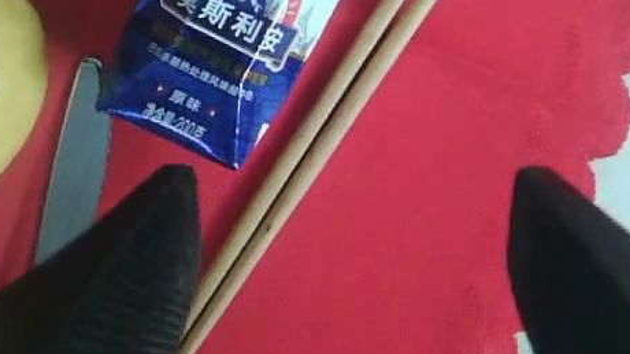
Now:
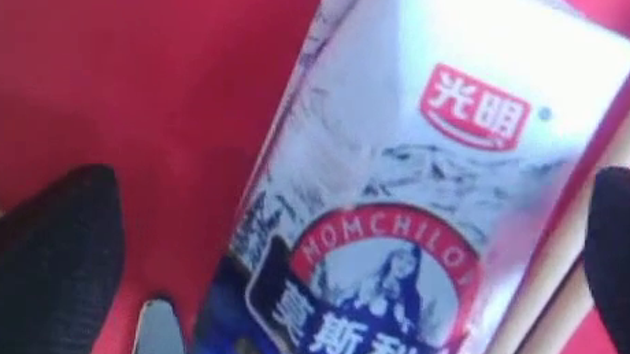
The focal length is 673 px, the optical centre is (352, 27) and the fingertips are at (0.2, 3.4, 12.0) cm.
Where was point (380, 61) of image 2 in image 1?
out of view
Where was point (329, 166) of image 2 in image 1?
out of view
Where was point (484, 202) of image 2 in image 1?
out of view
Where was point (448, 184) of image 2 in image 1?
out of view
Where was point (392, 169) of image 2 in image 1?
out of view
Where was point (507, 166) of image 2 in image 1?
out of view
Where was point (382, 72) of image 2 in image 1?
out of view
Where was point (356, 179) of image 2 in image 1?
out of view
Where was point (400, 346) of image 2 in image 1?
[253, 20]
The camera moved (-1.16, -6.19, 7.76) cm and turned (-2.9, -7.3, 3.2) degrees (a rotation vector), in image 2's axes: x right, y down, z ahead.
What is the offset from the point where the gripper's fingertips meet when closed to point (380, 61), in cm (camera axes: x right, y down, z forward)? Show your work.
Match in image 1: out of view, so can't triangulate
Depth ≈ 10.7 cm
Right of the camera = (x − centre x) × depth ÷ focal length = (380 − 352) × 10.7 ÷ 673 = 0.4 cm
Down from the camera = (y − centre y) × depth ÷ focal length = (61 − 27) × 10.7 ÷ 673 = 0.5 cm
From the fingertips = (right, down, depth) − fingertips = (0.4, 0.5, 10.7) − (0.2, 3.4, 12.0) = (0.2, -2.9, -1.3) cm
Would closing now pinch that exact spot? no
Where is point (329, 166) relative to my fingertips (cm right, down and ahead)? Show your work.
Match in image 1: out of view, so can't triangulate
Depth ≈ 11.1 cm
Right of the camera = (x − centre x) × depth ÷ focal length = (329 − 352) × 11.1 ÷ 673 = -0.4 cm
Down from the camera = (y − centre y) × depth ÷ focal length = (166 − 27) × 11.1 ÷ 673 = 2.3 cm
From the fingertips = (right, down, depth) − fingertips = (-0.4, 2.3, 11.1) − (0.2, 3.4, 12.0) = (-0.6, -1.1, -0.9) cm
Would closing now pinch that exact spot? maybe
